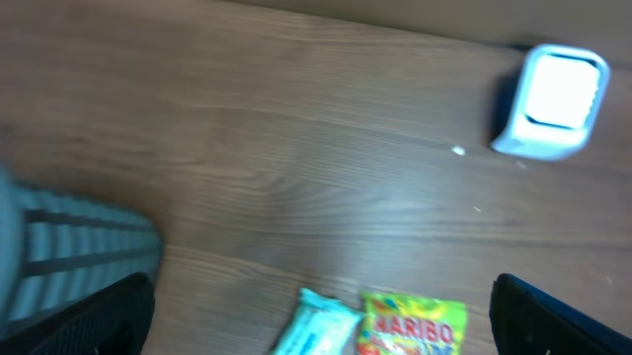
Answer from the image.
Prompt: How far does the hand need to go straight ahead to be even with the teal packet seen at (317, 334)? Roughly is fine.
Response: Roughly 8 in ahead of the tips.

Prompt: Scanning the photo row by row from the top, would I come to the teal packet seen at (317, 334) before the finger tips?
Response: No.

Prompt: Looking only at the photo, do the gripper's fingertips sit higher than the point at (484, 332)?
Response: Yes.

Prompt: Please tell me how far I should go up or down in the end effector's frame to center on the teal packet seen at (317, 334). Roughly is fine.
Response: You'd move 11 in down.

